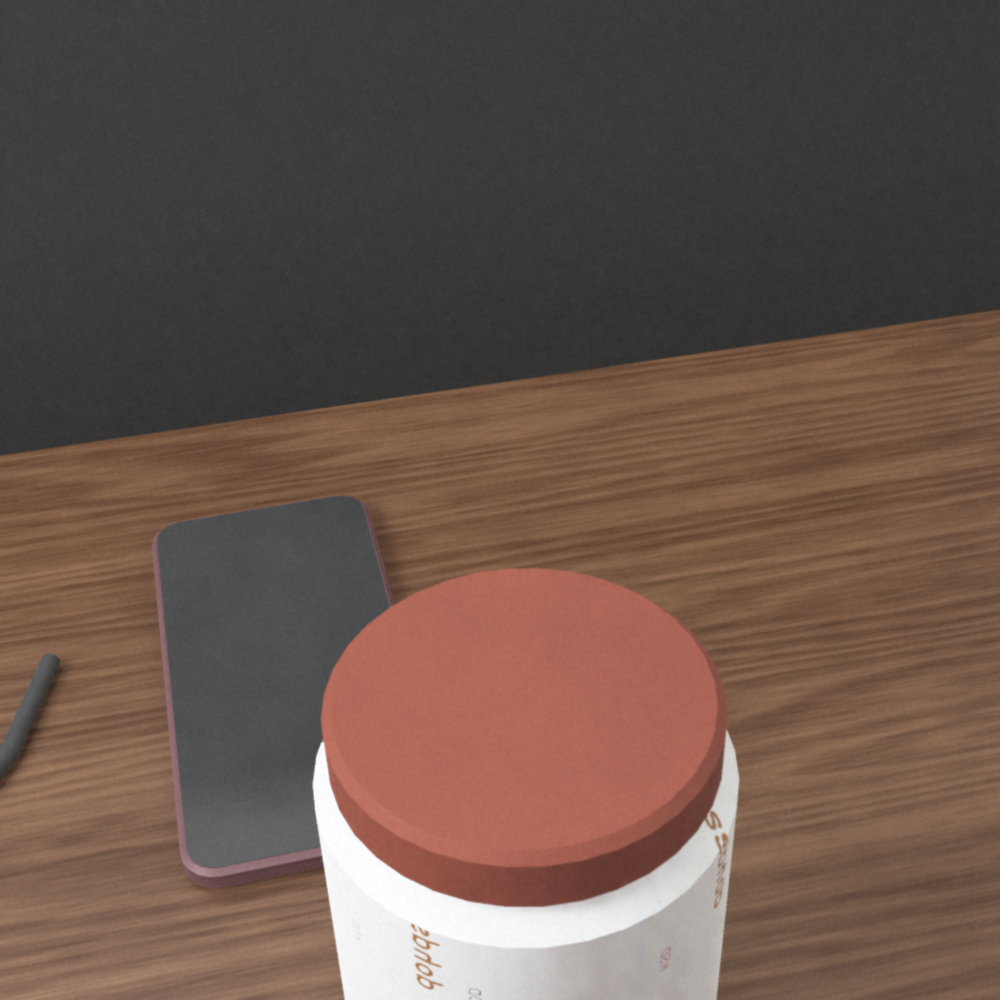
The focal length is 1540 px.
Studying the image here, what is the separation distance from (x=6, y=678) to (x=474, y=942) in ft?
0.919

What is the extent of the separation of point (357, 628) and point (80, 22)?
0.383 metres

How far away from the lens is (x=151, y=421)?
874 mm

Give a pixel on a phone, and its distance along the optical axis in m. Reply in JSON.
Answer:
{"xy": [257, 673], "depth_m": 0.487}

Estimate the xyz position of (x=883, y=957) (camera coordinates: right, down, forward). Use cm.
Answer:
(10.2, 12.2, 40.9)

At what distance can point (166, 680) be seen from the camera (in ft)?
1.597

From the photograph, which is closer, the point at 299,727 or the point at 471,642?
the point at 471,642

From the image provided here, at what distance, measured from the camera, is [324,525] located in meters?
0.543

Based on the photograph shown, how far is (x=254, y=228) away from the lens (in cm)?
81.4

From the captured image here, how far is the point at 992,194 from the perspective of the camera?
0.902 m

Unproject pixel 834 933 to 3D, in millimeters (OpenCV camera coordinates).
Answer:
(90, 117, 415)

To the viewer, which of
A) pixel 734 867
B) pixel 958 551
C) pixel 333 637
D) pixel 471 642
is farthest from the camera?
pixel 958 551

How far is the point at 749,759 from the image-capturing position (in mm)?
464

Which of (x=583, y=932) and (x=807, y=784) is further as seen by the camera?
(x=807, y=784)

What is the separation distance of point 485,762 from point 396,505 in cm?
29.6

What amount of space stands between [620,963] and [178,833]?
0.200 meters

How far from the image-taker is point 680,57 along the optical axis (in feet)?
2.646

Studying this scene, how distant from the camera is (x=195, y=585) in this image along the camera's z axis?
1.706ft
